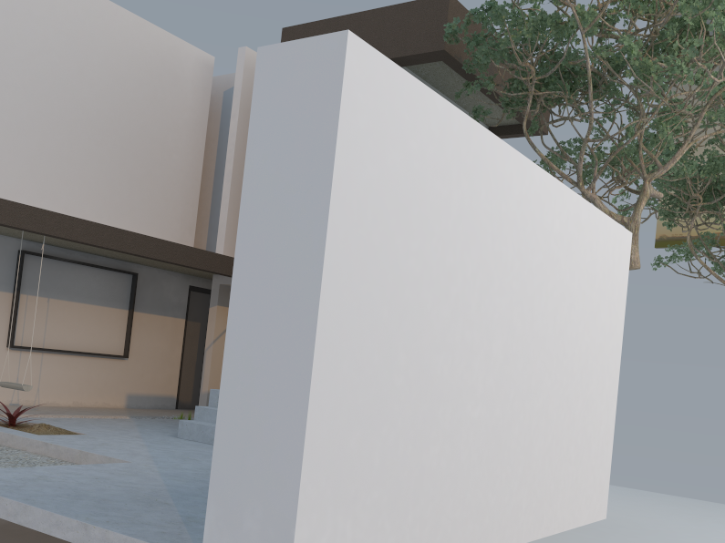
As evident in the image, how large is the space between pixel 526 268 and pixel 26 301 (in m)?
7.76

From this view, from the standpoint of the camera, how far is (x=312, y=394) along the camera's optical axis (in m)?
3.18

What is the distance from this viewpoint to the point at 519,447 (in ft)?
16.3

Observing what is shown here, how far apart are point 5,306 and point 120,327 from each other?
1.90 m

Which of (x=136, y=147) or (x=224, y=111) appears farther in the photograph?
(x=224, y=111)

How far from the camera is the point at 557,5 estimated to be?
840 centimetres

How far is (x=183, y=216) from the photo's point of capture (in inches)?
507

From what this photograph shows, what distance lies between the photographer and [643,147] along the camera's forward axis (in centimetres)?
901

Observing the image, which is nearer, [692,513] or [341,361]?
[341,361]

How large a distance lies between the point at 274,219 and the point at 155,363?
956cm

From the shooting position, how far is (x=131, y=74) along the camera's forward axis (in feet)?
39.3

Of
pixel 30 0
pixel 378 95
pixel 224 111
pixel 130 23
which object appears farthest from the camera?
pixel 224 111

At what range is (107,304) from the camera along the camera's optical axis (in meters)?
11.6

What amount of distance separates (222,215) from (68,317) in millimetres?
2879

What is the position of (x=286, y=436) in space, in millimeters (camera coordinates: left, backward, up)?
(304, -3194, -666)

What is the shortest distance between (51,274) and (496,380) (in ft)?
26.1

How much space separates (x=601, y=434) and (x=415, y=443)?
297 cm

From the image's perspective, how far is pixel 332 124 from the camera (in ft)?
10.9

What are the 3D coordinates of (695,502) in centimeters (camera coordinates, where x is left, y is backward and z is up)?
(-566, -1368, -393)

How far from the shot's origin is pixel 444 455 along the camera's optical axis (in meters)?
4.14

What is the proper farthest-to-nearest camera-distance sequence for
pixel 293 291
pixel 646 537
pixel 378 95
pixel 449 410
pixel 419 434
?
1. pixel 646 537
2. pixel 449 410
3. pixel 419 434
4. pixel 378 95
5. pixel 293 291

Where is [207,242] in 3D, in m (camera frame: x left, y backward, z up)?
(2.67, -13.82, 0.49)
